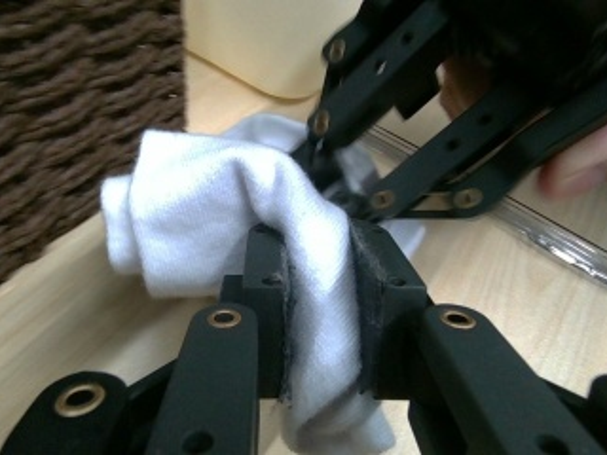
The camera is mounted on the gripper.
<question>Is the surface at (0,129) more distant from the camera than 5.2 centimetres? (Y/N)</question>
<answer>Y</answer>
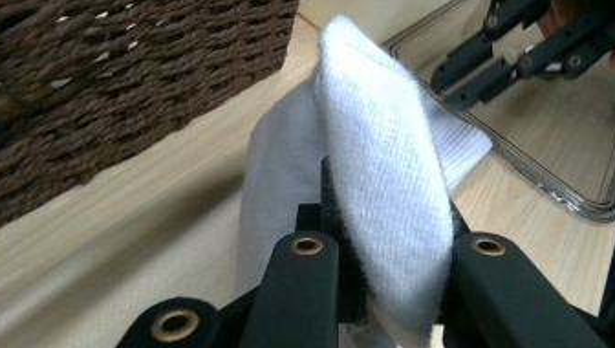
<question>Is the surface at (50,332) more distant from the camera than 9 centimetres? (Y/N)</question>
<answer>Y</answer>
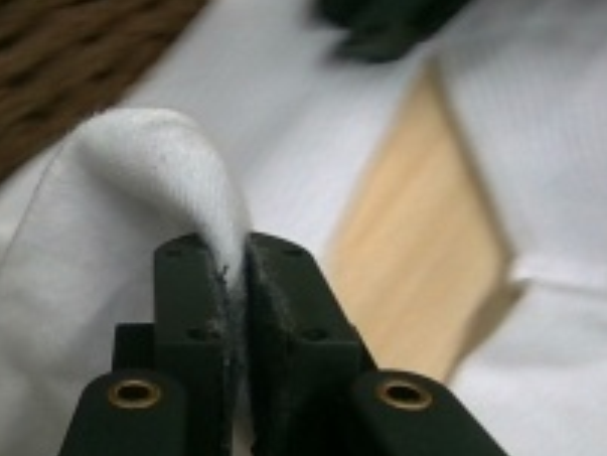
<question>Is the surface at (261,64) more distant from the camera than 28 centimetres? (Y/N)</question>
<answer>N</answer>
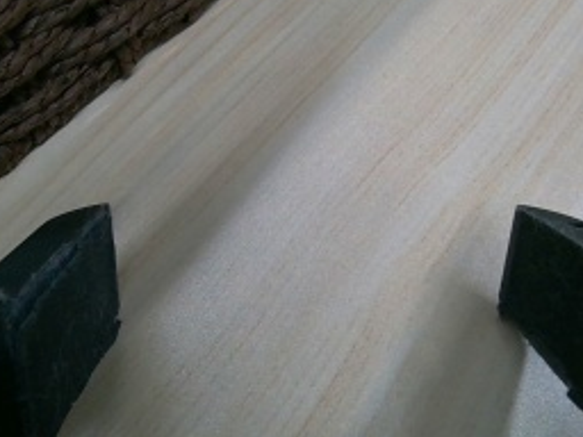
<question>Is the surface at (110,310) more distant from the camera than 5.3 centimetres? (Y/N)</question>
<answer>Y</answer>
